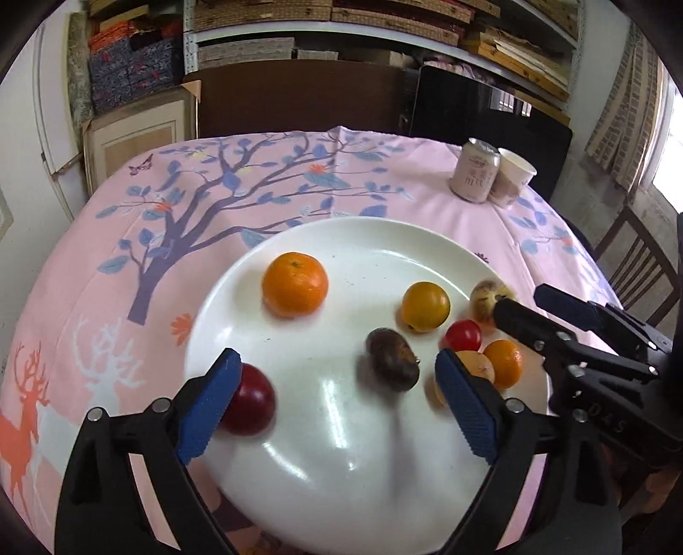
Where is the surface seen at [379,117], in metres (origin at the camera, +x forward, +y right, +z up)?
(0.926, 0.173, 0.676)

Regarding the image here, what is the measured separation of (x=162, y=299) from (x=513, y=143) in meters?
1.39

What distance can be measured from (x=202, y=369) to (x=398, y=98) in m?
1.14

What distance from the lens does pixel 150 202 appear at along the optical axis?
29.0 cm

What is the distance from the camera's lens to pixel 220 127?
2.806 ft

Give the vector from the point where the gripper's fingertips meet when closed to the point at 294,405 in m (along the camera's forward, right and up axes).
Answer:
(0.022, -0.027, -0.044)

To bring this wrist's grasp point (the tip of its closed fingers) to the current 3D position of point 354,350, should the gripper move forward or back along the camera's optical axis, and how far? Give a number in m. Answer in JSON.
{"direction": "forward", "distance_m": 0.052}

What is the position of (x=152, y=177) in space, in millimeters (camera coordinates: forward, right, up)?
(335, -311, 174)

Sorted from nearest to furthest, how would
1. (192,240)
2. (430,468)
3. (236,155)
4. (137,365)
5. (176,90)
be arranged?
1. (430,468)
2. (137,365)
3. (192,240)
4. (236,155)
5. (176,90)

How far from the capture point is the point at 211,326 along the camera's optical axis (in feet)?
0.52

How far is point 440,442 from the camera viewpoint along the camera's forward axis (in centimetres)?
14.2

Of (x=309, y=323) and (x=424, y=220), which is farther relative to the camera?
(x=424, y=220)

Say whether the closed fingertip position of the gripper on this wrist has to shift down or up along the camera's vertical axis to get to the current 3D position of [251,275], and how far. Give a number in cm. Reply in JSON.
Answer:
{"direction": "up", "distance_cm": 3.9}

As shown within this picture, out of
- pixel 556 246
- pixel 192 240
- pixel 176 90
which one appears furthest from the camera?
pixel 176 90

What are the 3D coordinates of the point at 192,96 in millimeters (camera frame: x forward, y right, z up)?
(712, -561, 716)

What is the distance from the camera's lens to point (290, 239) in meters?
0.21

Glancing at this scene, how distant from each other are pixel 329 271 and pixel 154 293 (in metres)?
0.16

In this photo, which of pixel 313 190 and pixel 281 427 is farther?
pixel 313 190

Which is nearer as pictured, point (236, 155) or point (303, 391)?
point (303, 391)

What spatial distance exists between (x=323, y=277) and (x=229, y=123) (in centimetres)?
101.6

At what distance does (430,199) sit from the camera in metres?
0.34

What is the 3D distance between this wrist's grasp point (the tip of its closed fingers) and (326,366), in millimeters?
49

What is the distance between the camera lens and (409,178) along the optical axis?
37.3 centimetres

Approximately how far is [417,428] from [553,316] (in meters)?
0.21

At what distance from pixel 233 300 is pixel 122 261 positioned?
17.0 cm

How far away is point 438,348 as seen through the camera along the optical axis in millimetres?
188

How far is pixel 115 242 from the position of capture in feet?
0.77
